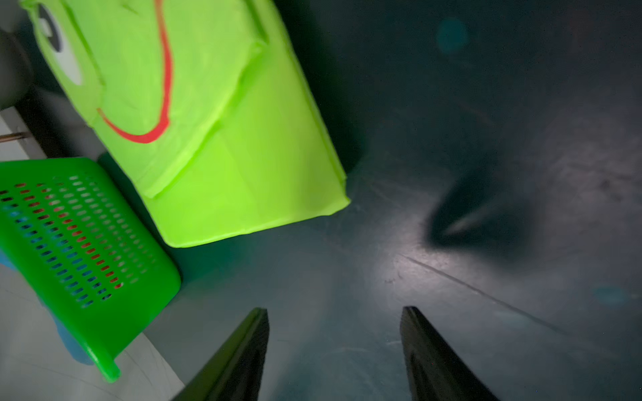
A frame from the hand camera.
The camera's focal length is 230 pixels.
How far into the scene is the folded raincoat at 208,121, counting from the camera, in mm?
125 millimetres
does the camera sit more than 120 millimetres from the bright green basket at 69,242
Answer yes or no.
Yes
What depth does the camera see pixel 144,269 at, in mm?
264 millimetres
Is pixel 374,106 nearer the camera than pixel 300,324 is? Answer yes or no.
Yes
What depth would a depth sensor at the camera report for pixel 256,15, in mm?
91 millimetres
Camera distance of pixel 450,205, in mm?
98 millimetres
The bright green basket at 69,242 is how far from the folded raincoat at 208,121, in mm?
231 millimetres
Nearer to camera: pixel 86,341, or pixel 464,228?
Pixel 464,228
